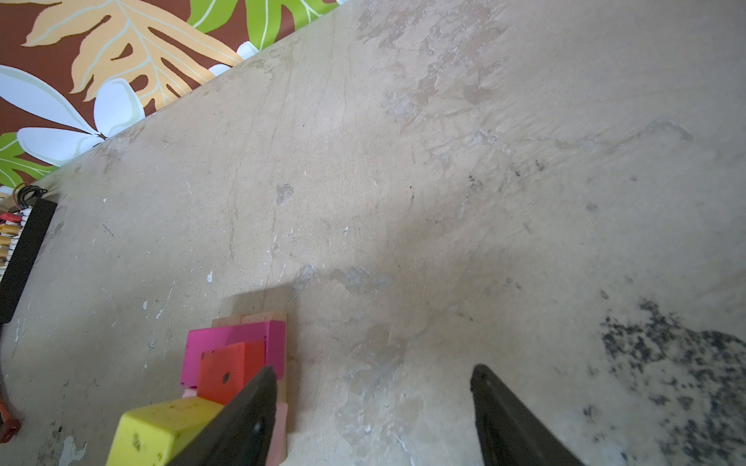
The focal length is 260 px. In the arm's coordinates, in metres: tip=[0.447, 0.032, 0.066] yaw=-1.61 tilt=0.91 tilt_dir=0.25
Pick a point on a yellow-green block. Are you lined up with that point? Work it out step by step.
Yellow-green block: pixel (156, 429)
Spot straight below the gripper: (403, 370)
Gap right in the image ≈ -0.071 m
Gap up in the image ≈ -0.015 m
Image right, in the arm's axes = (cos(yaw), sin(yaw)) = (cos(-1.61), sin(-1.61)) = (-0.039, -0.999)
Image up, in the arm's axes = (-sin(yaw), cos(yaw)) = (0.999, -0.039)
Move = gap right × image right + gap up × image up = -0.071 × (-0.039, -0.999) + (-0.015) × (0.999, -0.039) = (-0.012, 0.072) m
New position = tip + move = (0.447, 0.032) + (-0.012, 0.072) = (0.435, 0.104) m
Distance to move = √((-0.012)² + 0.072²) = 0.073 m
Lined up (within 0.02 m)? 0.073 ≥ 0.02, so no
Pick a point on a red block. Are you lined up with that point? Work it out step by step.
Red block: pixel (231, 364)
Spot straight below the gripper: (403, 370)
Gap right in the image ≈ -0.073 m
Gap up in the image ≈ 0.003 m
Image right, in the arm's axes = (cos(yaw), sin(yaw)) = (cos(-1.61), sin(-1.61)) = (-0.039, -0.999)
Image up, in the arm's axes = (-sin(yaw), cos(yaw)) = (0.999, -0.039)
Move = gap right × image right + gap up × image up = -0.073 × (-0.039, -0.999) + 0.003 × (0.999, -0.039) = (0.006, 0.073) m
New position = tip + move = (0.447, 0.032) + (0.006, 0.073) = (0.453, 0.105) m
Distance to move = √(0.006² + 0.073²) = 0.073 m
Lined up (within 0.02 m)? 0.073 ≥ 0.02, so no
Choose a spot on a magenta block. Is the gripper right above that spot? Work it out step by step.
Magenta block: pixel (206, 338)
Spot straight below the gripper: (403, 370)
Gap right in the image ≈ -0.110 m
Gap up in the image ≈ 0.015 m
Image right, in the arm's axes = (cos(yaw), sin(yaw)) = (cos(-1.61), sin(-1.61)) = (-0.039, -0.999)
Image up, in the arm's axes = (-sin(yaw), cos(yaw)) = (0.999, -0.039)
Move = gap right × image right + gap up × image up = -0.110 × (-0.039, -0.999) + 0.015 × (0.999, -0.039) = (0.019, 0.109) m
New position = tip + move = (0.447, 0.032) + (0.019, 0.109) = (0.466, 0.141) m
Distance to move = √(0.019² + 0.109²) = 0.111 m
Lined up (within 0.02 m)? 0.111 ≥ 0.02, so no
